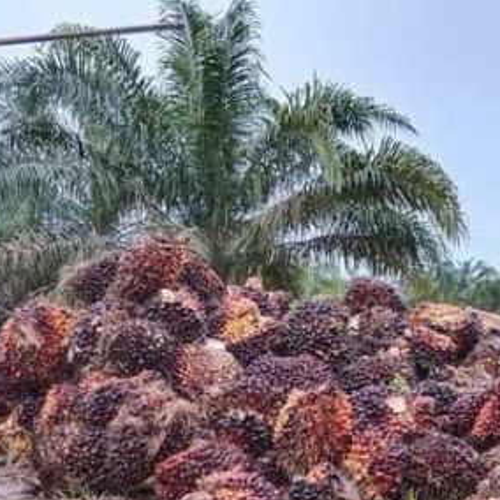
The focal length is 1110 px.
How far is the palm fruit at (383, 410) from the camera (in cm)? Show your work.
Edges: (352, 411), (407, 399)
Actual size: about 18.3 cm
Size in pixels = sqrt((407 - 352)^2 + (411 - 399)^2) = 56 px
Depth = focal length * actual size / size in pixels = 1110 * 18.3 / 56 = 362.7 cm
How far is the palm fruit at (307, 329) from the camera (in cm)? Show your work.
Edges: (274, 338), (350, 338)
Actual size: about 29.2 cm
Size in pixels = 350 - 274 = 76 px
Depth = focal length * actual size / size in pixels = 1110 * 29.2 / 76 = 426.5 cm
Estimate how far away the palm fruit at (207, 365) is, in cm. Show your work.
Edges: (176, 387), (232, 354)
Actual size: about 24.0 cm
Size in pixels = sqrt((232 - 176)^2 + (387 - 354)^2) = 65 px
Depth = focal length * actual size / size in pixels = 1110 * 24.0 / 65 = 409.8 cm
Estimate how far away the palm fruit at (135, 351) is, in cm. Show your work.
Edges: (103, 347), (176, 347)
Actual size: about 27.3 cm
Size in pixels = 176 - 103 = 73 px
Depth = focal length * actual size / size in pixels = 1110 * 27.3 / 73 = 415.1 cm
